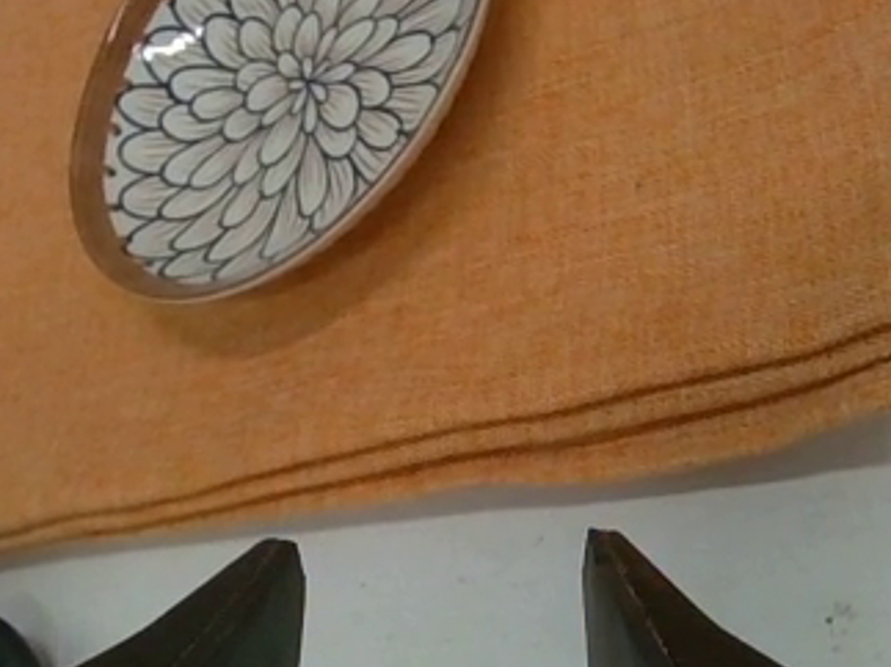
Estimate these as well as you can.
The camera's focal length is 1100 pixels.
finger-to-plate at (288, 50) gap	32.7 cm
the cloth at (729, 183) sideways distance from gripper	Right: 7.4 cm
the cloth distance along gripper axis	15.9 cm
